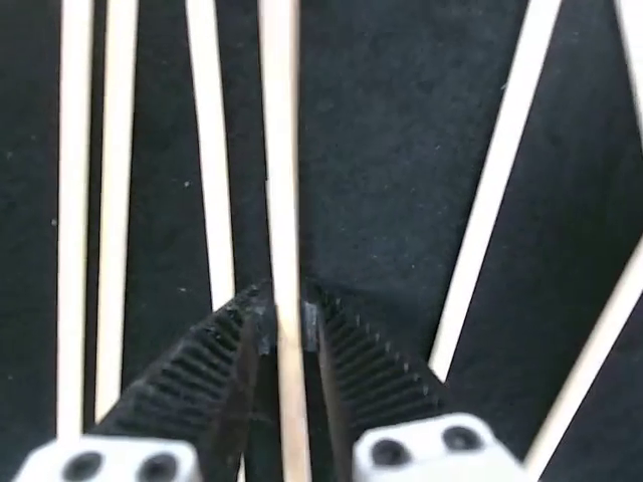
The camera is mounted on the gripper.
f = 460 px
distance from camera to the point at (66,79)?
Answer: Approx. 9.9 cm
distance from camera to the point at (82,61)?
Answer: Approx. 9.9 cm
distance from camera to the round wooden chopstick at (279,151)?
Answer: Approx. 10.7 cm
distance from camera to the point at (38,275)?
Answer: Approx. 11.1 cm
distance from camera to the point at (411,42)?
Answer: Approx. 10.4 cm
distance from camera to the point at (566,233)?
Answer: Approx. 12.0 cm
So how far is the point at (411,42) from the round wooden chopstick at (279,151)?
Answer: Approx. 3.9 cm
